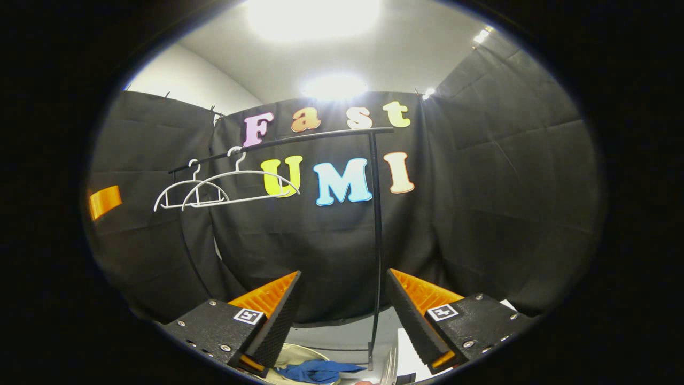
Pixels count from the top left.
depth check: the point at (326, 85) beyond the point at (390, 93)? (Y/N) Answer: Y
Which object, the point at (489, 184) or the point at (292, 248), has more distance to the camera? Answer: point at (292, 248)
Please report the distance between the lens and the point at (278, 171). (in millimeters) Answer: 1136
